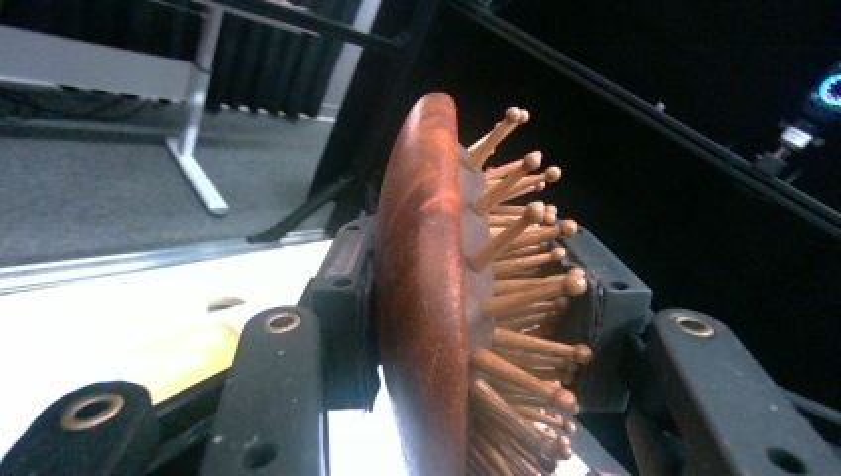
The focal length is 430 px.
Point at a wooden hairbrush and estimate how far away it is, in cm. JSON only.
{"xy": [463, 332], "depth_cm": 6.9}
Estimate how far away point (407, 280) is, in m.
0.074
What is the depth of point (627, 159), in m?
1.049
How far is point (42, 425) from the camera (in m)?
0.053
